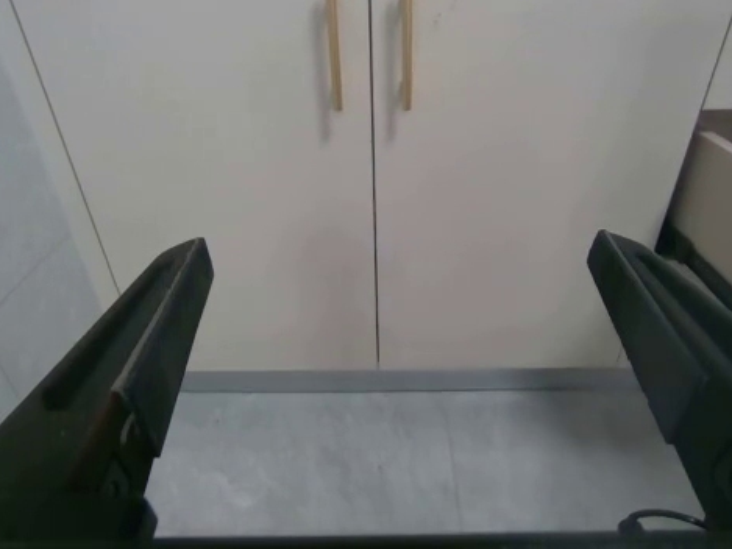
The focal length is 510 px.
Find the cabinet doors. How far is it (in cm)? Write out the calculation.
Location: (367, 159)
Opposite edges: (78, 181), (371, 174)
Apparent size = √((371 - 78)² + (181 - 174)²) = 293 px
True size ≈ 39.3 cm
Depth = focal length · true size / apparent size = 510 · 39.3 / 293 = 68.4 cm
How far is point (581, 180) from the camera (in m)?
0.69
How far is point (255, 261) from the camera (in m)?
0.76
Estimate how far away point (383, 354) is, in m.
0.89
